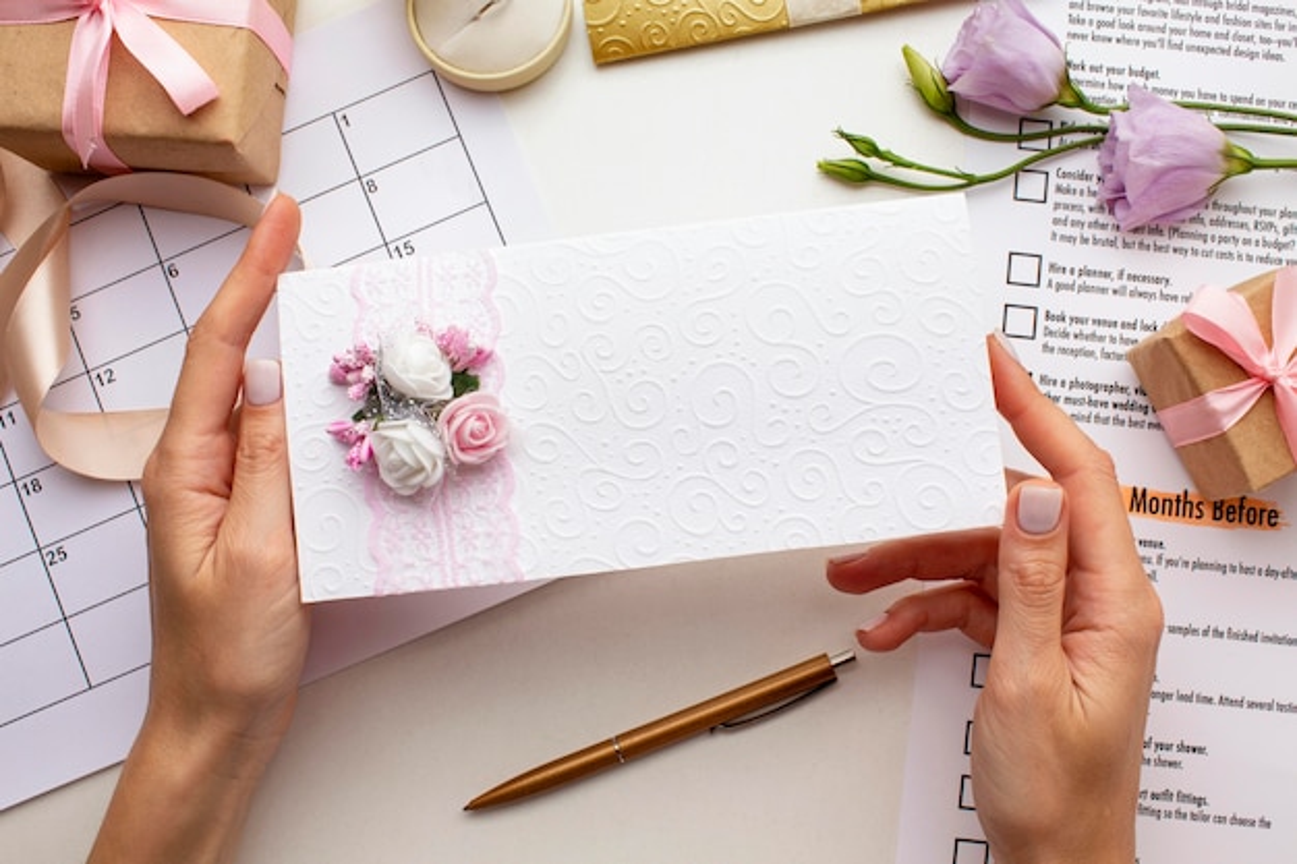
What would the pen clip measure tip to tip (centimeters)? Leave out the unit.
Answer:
4.5
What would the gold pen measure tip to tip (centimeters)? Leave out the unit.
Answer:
14.0
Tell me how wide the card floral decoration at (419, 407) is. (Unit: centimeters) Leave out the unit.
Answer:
5.3
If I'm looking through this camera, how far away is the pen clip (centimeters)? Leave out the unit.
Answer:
57.4
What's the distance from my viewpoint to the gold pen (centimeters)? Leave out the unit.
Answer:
56.6
